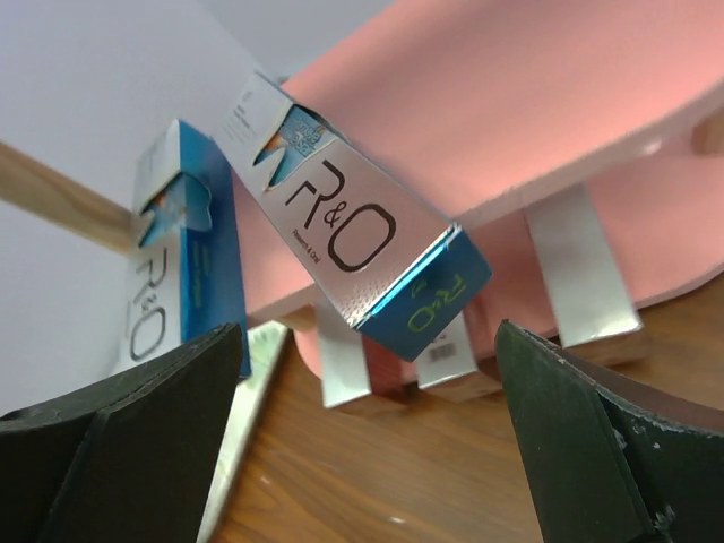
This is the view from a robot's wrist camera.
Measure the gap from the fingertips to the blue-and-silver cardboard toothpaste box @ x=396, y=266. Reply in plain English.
The blue-and-silver cardboard toothpaste box @ x=396, y=266 sits 0.024 m from the gripper's fingertips.

